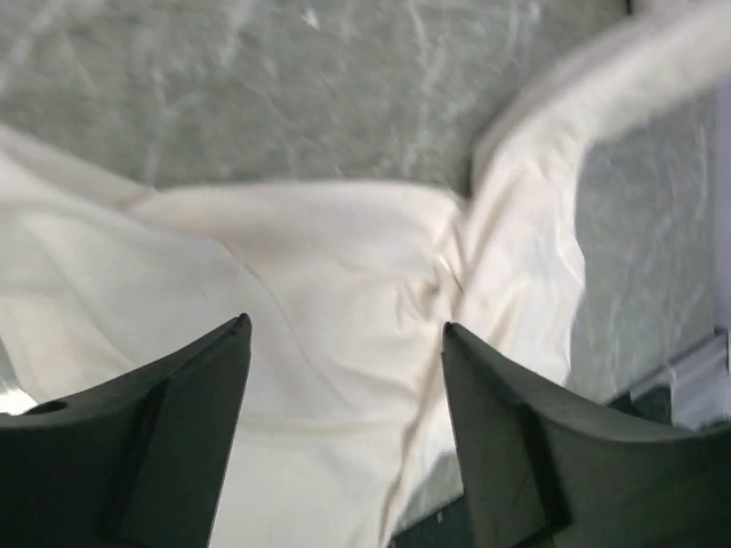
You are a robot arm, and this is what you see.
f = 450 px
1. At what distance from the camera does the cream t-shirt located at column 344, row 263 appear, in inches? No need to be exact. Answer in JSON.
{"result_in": 13}
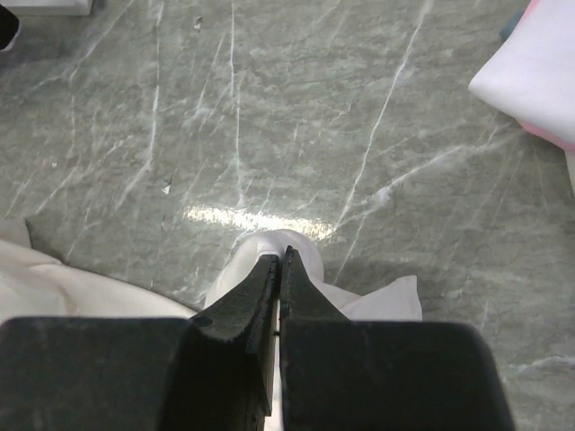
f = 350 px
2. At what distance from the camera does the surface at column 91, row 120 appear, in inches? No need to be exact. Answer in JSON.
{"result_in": 17}
